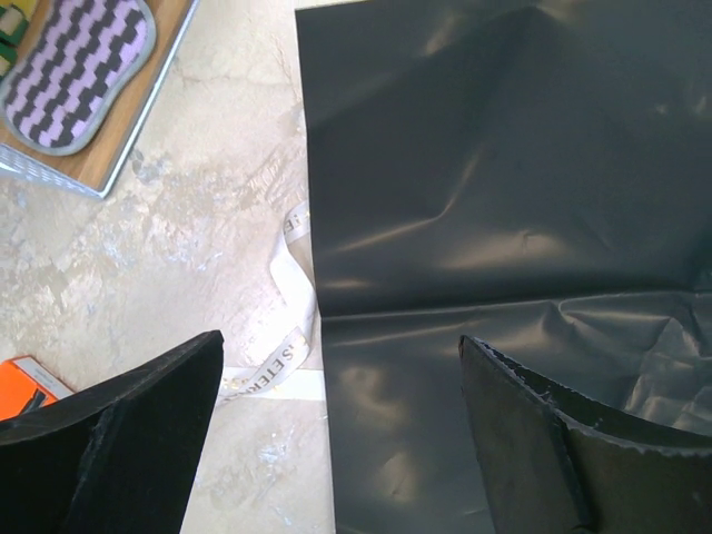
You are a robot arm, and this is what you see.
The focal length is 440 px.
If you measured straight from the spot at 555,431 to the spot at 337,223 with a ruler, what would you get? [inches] 11.6 inches
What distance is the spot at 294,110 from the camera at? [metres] 0.367 metres
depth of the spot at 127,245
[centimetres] 37.7 centimetres
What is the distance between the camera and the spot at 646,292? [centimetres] 34.2 centimetres
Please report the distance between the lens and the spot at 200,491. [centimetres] 37.0 centimetres
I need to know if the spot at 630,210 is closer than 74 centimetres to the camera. Yes
